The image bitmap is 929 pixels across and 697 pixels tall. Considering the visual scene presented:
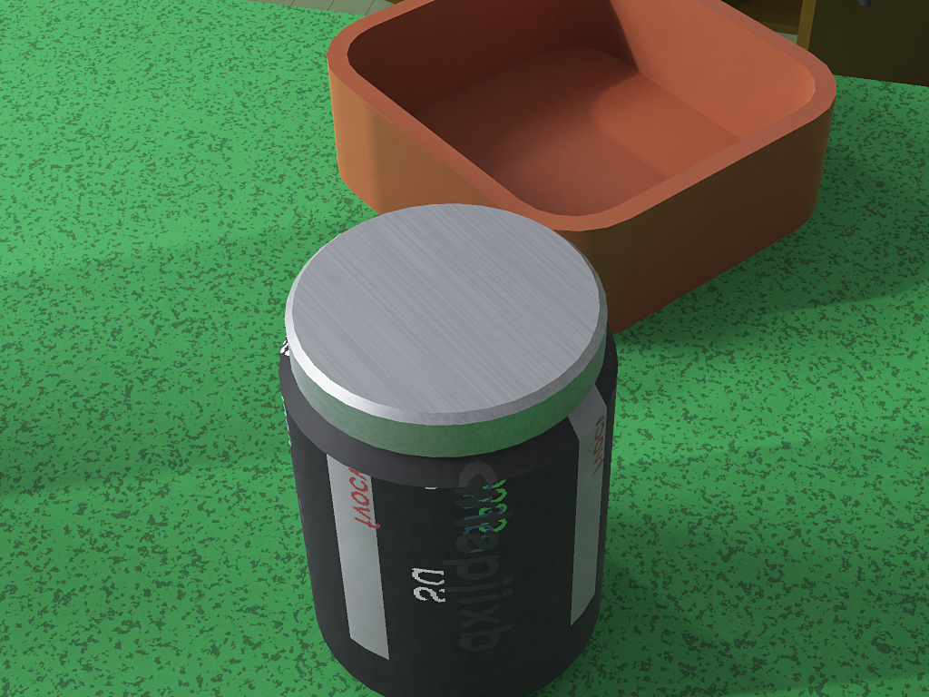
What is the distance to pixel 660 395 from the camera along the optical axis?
20.18 inches

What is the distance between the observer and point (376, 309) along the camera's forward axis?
36.6 cm

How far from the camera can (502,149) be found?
23.97 inches

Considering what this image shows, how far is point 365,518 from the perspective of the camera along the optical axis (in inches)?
14.45

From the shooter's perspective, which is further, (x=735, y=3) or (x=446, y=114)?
(x=735, y=3)

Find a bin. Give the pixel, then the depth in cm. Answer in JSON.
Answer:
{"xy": [590, 128], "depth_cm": 61.8}

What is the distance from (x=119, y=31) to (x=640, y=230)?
0.985ft

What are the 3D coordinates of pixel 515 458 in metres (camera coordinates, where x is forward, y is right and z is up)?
(0.353, 0.012, -0.026)

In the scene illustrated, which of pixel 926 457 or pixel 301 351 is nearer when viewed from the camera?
pixel 301 351

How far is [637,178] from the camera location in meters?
0.593

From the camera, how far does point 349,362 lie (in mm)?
353

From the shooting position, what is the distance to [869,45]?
1395 millimetres

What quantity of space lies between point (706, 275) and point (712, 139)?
8.5 centimetres

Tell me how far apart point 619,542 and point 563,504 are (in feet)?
0.332

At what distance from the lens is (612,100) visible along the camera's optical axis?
24.87 inches

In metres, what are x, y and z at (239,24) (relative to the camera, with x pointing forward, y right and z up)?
(0.685, -0.104, 0.149)

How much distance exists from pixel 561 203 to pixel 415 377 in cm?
24.8

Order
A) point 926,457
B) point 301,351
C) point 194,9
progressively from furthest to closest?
point 194,9, point 926,457, point 301,351
